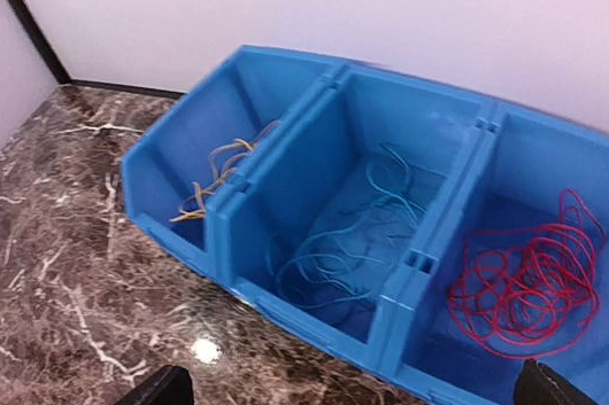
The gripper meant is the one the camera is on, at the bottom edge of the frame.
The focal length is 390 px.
Query: How much left-right adjustment before the fingers are lined up with the blue bin at 252,92 in centimetres? A rough figure will do.
Result: Taken left-right from the claw, the blue bin at 252,92 is located 13 cm left.
Query: Is the blue bin at 252,92 beyond where the jaws end up after a 19 cm advance along their pointing direction?
Result: Yep.
